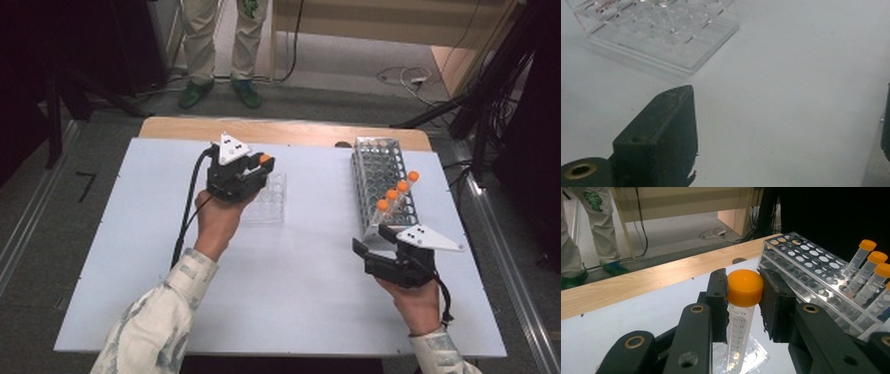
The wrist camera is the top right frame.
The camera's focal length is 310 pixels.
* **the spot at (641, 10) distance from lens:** 28.4 cm
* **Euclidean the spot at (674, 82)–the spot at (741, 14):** 11.7 cm
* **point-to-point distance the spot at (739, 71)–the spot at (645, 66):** 9.5 cm
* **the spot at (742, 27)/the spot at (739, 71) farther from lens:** the spot at (742, 27)
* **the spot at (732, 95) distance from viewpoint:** 26.1 cm
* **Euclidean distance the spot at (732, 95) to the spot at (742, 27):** 9.9 cm
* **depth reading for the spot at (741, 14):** 34.8 cm
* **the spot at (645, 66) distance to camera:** 31.1 cm
